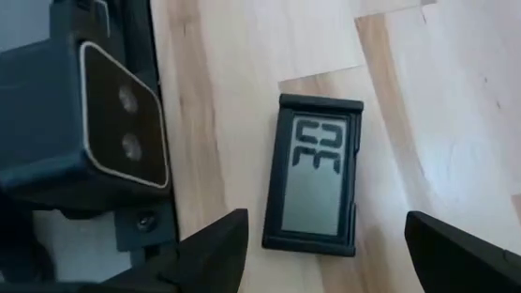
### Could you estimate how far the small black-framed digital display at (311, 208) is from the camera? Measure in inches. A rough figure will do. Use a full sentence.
Along the camera's viewing axis, the small black-framed digital display at (311, 208) is 5 in out.

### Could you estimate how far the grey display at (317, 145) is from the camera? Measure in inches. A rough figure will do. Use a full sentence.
Along the camera's viewing axis, the grey display at (317, 145) is 5 in out.

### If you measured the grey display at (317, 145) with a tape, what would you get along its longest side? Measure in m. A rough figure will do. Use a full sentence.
The actual length of the grey display at (317, 145) is close to 0.05 m.

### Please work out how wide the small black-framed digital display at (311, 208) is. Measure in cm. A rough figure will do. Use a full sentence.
A gripper closing on the small black-framed digital display at (311, 208) needs an opening of about 3 cm.

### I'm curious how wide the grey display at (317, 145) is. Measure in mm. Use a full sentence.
Measured across, the grey display at (317, 145) comes to 22 mm.

